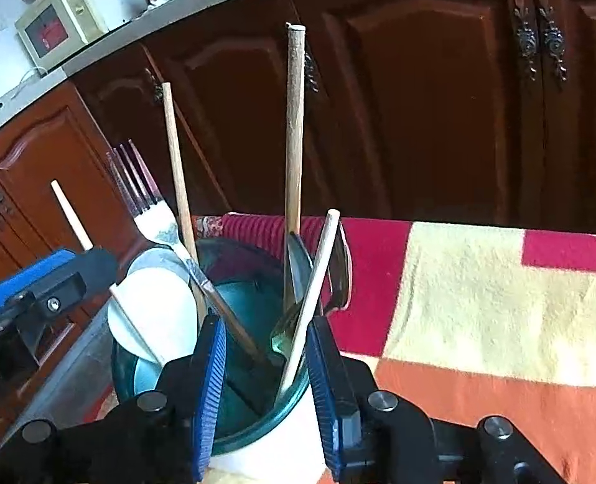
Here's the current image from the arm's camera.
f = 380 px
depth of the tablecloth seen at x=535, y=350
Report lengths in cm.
23.6 cm
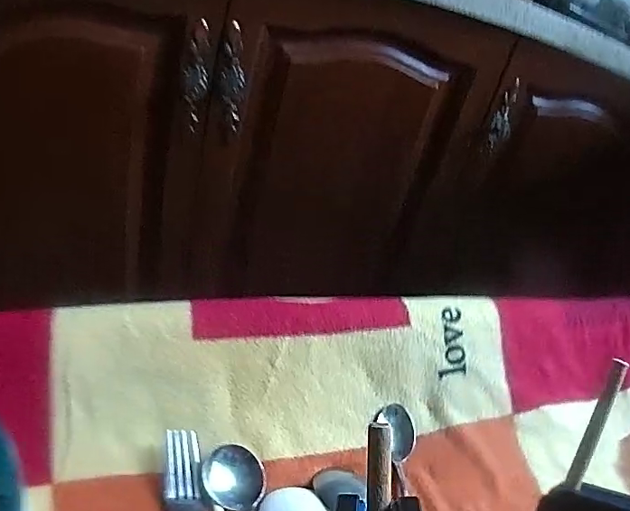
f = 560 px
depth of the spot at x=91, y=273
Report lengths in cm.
78.3 cm
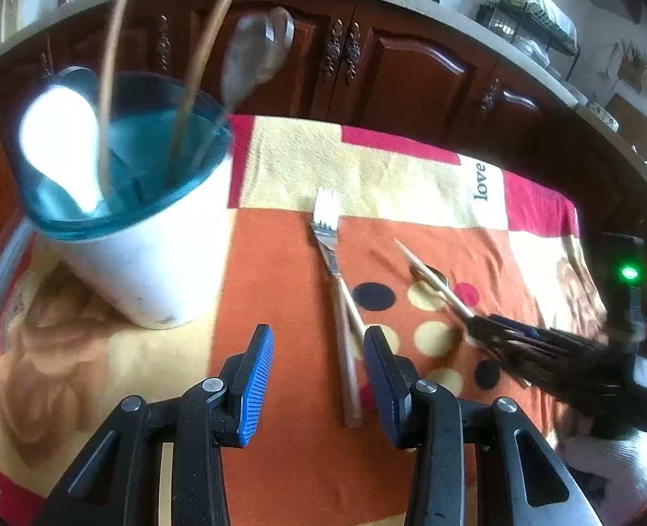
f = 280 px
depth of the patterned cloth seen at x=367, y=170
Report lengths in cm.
29.1 cm
